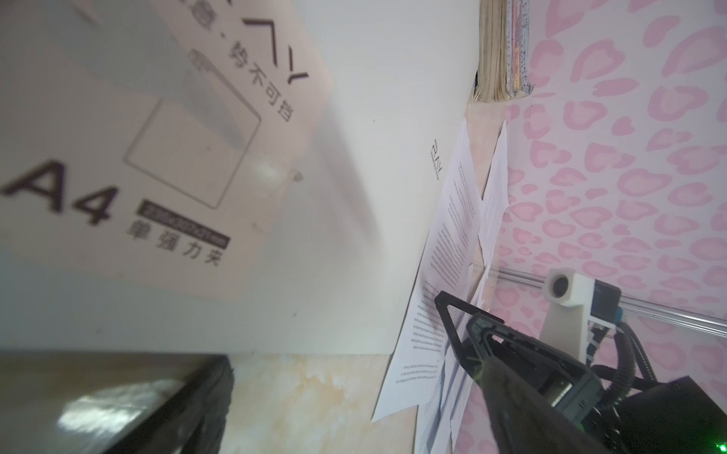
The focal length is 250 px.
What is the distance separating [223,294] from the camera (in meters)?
0.09

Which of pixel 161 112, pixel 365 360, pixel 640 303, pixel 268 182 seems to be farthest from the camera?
pixel 640 303

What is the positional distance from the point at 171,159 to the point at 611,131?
68.4 cm

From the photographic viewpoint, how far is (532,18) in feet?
1.36

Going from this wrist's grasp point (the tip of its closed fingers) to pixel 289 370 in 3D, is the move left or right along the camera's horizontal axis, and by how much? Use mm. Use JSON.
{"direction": "left", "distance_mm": 31}

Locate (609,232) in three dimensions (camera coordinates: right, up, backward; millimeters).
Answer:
(623, -16, -622)

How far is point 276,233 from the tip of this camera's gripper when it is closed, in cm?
5.8

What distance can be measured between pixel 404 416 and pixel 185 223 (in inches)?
11.49

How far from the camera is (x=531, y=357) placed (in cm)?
20.6

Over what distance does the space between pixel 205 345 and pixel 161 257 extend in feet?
0.11

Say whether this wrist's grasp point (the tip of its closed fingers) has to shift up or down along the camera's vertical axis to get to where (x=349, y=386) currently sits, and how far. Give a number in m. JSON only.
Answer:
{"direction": "down", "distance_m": 0.048}

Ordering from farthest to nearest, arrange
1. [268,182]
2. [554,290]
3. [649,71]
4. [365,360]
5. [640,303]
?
[640,303] > [649,71] > [554,290] > [365,360] > [268,182]

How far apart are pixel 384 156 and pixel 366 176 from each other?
0.85 inches

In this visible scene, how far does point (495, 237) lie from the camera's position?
0.65 meters

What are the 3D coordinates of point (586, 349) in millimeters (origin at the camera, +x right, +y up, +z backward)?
(197, -99, -217)

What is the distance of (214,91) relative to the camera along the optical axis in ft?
0.25

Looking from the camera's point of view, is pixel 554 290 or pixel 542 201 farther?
pixel 542 201

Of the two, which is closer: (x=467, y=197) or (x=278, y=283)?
(x=278, y=283)

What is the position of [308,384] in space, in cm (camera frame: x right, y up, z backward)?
(-2.5, -7.8, -13.3)

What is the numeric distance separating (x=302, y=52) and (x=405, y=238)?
5.48 inches

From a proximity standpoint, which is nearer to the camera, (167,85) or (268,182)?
(167,85)

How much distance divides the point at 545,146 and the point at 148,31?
681 millimetres

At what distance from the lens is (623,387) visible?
199 mm

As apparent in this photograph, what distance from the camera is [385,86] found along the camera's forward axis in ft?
0.47

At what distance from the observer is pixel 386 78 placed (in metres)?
0.14

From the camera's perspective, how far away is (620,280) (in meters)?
0.71

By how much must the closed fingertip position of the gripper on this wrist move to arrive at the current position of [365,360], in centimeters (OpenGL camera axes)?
(0.7, -3.8, -8.5)
